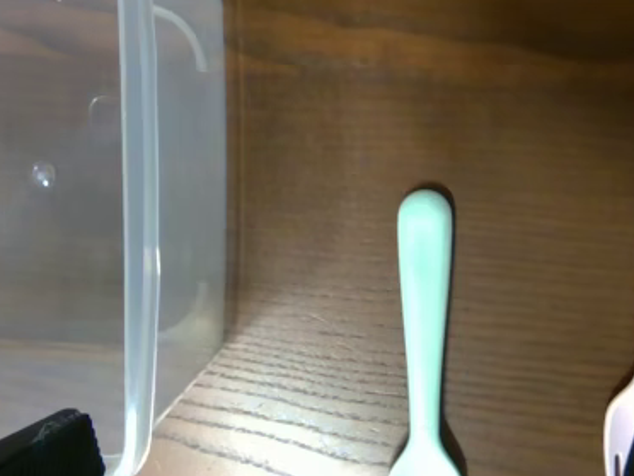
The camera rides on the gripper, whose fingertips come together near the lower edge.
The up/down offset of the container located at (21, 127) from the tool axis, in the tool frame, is 0.02 m up.
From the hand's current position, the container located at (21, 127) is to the left.
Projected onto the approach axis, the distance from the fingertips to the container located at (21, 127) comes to 0.18 m.
